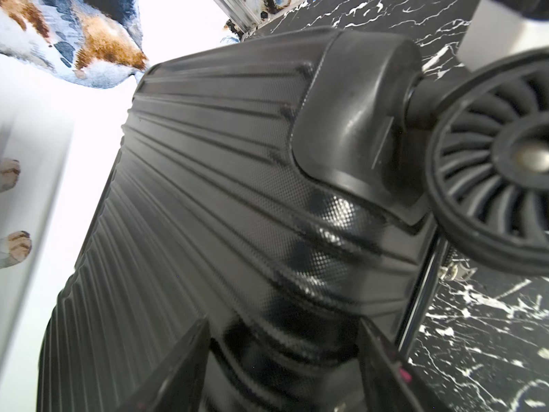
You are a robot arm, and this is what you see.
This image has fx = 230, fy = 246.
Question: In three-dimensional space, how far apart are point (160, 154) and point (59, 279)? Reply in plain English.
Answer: Straight-line distance, point (160, 154) to point (59, 279): 0.358 m.

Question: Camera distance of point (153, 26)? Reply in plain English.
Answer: The distance between the camera and point (153, 26) comes out to 0.468 m.

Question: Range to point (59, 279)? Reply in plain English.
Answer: Point (59, 279) is at a depth of 0.398 m.

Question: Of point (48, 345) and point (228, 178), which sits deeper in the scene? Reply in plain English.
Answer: Comparing how far point (48, 345) and point (228, 178) are from the camera, the farther is point (48, 345).

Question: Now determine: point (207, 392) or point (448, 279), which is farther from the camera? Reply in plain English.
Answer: As for point (207, 392) and point (448, 279), the farther away is point (448, 279).

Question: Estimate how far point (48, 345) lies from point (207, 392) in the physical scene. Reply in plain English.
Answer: Between point (207, 392) and point (48, 345), the distance is 0.284 m.

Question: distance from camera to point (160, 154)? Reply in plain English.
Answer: Point (160, 154) is at a depth of 0.197 m.

